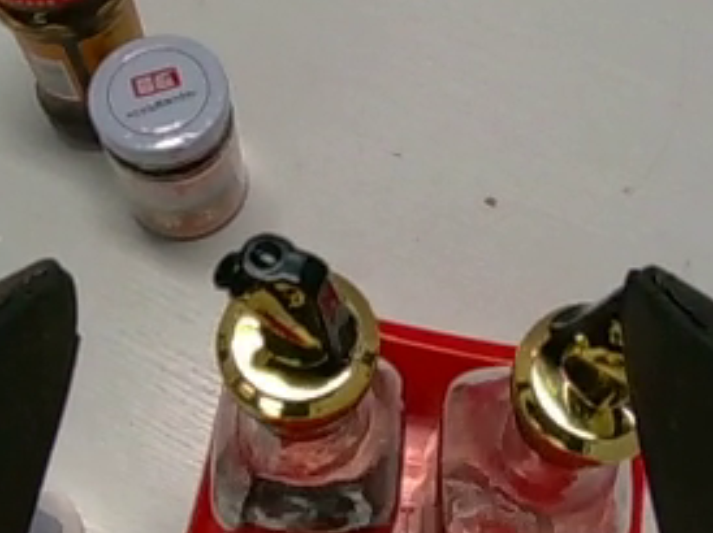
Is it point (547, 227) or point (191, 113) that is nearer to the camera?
point (191, 113)

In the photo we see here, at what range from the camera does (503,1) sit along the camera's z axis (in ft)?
1.909

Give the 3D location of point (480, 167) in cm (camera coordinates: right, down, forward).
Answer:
(6.6, -5.3, 54.0)

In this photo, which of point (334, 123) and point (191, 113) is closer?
point (191, 113)

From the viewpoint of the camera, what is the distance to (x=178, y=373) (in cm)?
49.6

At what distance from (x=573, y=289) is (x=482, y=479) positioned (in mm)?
236

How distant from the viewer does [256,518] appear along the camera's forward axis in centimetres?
29.2

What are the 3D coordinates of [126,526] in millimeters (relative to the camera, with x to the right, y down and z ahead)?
(-102, 115, 470)

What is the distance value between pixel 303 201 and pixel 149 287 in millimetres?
89

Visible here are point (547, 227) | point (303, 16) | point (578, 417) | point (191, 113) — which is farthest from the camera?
point (303, 16)

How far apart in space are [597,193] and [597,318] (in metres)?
0.341

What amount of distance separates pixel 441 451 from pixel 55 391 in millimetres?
191

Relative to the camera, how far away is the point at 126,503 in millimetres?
474

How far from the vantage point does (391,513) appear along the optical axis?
30.1 centimetres

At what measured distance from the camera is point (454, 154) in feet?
1.781

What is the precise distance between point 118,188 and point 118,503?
16.0 cm

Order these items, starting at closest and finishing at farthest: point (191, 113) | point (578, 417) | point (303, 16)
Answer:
point (578, 417) → point (191, 113) → point (303, 16)

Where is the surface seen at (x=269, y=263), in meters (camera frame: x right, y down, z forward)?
(-0.016, -0.001, 0.188)

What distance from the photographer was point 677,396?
0.397 ft

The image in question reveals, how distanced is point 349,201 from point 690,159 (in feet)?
0.611

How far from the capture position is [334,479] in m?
0.273

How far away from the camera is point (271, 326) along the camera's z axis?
205 mm

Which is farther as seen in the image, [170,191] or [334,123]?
[334,123]
